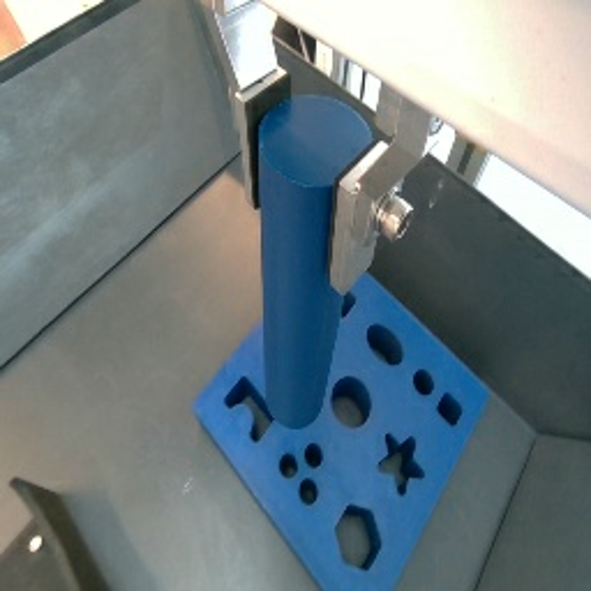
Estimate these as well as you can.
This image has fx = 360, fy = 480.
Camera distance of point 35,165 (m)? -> approximately 0.45 meters
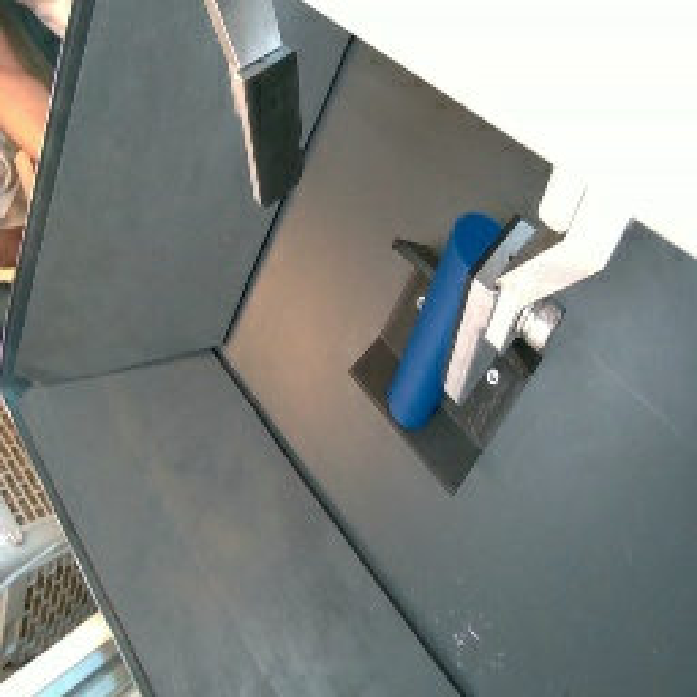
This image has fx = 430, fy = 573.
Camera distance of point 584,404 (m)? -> approximately 0.33 meters
